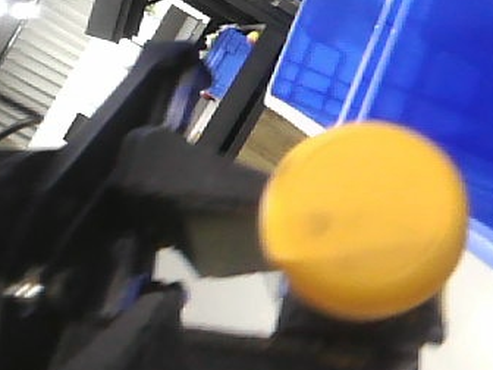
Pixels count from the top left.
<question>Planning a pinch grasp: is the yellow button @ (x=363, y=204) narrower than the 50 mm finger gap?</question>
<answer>Yes.</answer>
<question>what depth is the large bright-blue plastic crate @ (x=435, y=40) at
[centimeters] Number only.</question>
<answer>56.5</answer>
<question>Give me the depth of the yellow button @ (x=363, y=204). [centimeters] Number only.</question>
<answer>13.1</answer>
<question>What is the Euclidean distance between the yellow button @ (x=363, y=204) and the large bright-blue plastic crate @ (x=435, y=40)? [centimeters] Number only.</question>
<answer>44.9</answer>
